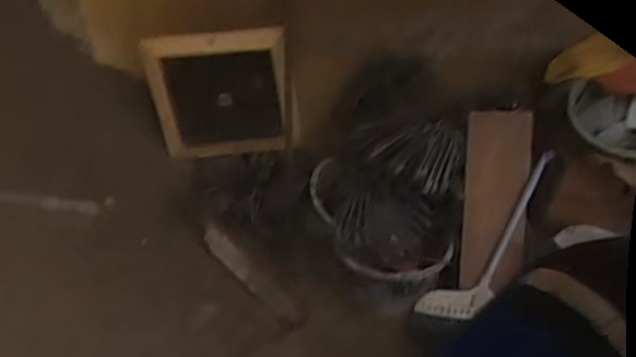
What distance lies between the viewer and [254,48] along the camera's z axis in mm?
1723

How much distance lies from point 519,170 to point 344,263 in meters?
0.49

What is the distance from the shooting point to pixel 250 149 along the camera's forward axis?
1.92 m

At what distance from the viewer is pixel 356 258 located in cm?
167.6

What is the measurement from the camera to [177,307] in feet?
5.62

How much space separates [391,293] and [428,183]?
11.46 inches

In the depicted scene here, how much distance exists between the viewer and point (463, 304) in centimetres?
172.0

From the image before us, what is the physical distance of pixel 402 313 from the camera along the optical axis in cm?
171.3

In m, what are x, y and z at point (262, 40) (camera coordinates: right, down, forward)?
(-0.139, -0.347, 1.696)

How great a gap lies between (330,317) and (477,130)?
0.59 m

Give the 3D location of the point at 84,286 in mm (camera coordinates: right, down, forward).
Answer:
(-611, 284, 1763)

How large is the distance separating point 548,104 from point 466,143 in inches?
8.52

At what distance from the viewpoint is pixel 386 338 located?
172.2 cm

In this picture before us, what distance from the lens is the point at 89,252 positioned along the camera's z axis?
5.828ft

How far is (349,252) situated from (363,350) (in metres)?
0.26

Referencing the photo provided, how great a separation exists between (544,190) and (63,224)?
122.9cm

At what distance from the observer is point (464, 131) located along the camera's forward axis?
168.4 cm

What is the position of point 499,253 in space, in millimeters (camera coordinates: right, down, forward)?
(460, 191, 1701)
